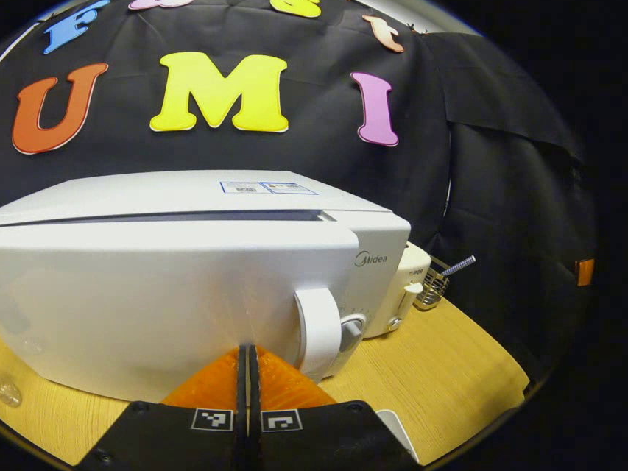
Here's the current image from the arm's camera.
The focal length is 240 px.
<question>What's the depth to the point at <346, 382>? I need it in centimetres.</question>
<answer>I'd estimate 25.7 centimetres.</answer>
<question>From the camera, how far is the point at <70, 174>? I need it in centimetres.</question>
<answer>30.6 centimetres.</answer>
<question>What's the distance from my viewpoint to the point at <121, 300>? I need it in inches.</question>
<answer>3.4 inches or so.</answer>
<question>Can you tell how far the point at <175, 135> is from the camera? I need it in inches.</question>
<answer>17.3 inches or so.</answer>
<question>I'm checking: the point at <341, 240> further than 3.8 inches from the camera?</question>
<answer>Yes</answer>
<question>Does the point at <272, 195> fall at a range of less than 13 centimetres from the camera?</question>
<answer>No</answer>
